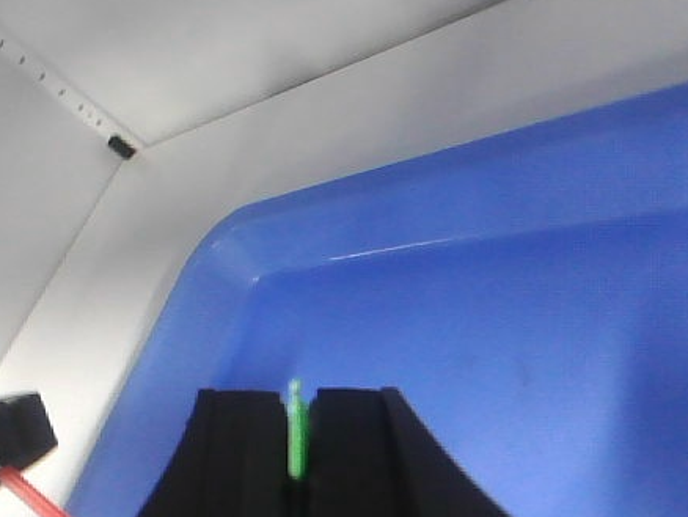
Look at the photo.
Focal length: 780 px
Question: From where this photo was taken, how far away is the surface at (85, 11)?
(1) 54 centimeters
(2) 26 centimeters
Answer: (1) 54 centimeters

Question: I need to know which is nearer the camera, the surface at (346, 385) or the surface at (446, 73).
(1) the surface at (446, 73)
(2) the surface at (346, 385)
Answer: (2) the surface at (346, 385)

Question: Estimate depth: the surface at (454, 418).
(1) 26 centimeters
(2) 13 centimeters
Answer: (1) 26 centimeters

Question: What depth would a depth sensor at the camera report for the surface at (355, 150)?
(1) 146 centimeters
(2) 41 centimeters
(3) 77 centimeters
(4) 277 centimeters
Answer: (2) 41 centimeters

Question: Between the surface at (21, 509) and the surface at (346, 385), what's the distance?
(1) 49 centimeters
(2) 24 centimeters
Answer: (2) 24 centimeters

